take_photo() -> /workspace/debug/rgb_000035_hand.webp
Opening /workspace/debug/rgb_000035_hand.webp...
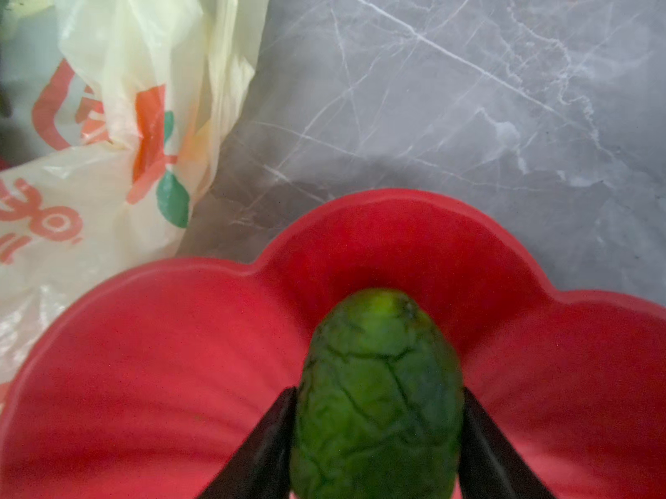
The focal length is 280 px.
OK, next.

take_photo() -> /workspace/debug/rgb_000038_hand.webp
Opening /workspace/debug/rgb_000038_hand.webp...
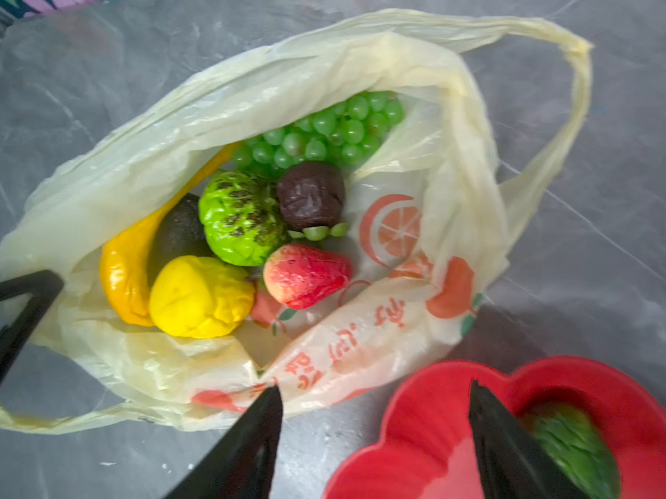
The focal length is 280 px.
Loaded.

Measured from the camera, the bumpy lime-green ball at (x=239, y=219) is two hundred twenty-one millimetres away.
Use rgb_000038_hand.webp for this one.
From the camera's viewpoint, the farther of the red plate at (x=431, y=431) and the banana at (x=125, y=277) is the banana.
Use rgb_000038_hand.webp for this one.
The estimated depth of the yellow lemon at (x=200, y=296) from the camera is two hundred twenty-five millimetres.
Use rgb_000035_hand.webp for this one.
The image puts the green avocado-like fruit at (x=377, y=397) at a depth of sixty-eight millimetres.
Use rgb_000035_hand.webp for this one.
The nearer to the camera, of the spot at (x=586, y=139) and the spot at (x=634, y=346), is the spot at (x=634, y=346).
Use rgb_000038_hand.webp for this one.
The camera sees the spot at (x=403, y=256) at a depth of two hundred thirty-six millimetres.
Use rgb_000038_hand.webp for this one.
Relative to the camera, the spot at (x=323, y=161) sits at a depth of two hundred thirty-seven millimetres.
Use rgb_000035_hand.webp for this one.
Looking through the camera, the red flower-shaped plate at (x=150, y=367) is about one hundred four millimetres away.
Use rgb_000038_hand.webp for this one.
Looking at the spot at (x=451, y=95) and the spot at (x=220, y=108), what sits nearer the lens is the spot at (x=451, y=95).
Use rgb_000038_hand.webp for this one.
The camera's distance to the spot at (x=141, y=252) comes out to two hundred forty-three millimetres.
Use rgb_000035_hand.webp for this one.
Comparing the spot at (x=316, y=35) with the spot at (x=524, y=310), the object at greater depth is the spot at (x=316, y=35).
